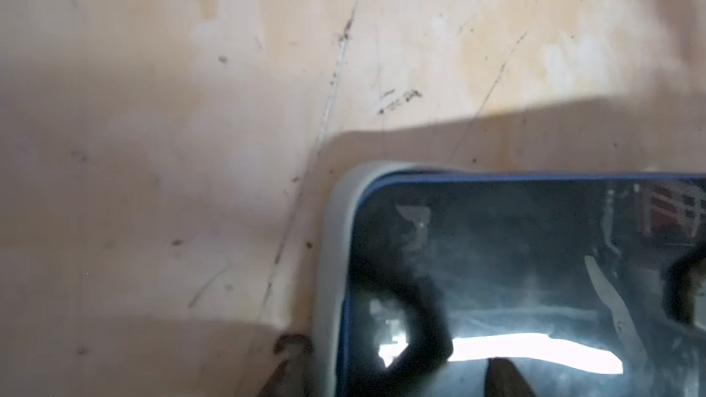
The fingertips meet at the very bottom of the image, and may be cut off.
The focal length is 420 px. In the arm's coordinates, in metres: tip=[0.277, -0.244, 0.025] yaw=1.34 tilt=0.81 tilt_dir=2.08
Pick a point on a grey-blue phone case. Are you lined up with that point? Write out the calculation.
Grey-blue phone case: at (330, 267)
Where the gripper would land if lowered straight down: (386, 383)
Offset right in the picture ≈ -0.011 m
Offset up in the picture ≈ 0.025 m
Picture right, in the arm's axes = (cos(yaw), sin(yaw)) = (cos(1.34), sin(1.34)) = (0.229, 0.973)
Picture up, in the arm's axes = (-sin(yaw), cos(yaw)) = (-0.973, 0.229)
Move = offset right × picture right + offset up × picture up = -0.011 × (0.229, 0.973) + 0.025 × (-0.973, 0.229) = (-0.027, -0.005) m
Target = tip + move = (0.277, -0.244) + (-0.027, -0.005) = (0.250, -0.249) m
Length of the move = √((-0.027)² + (-0.005)²) = 0.027 m
Lined up (within 0.02 m)? 0.027 ≥ 0.02, so no
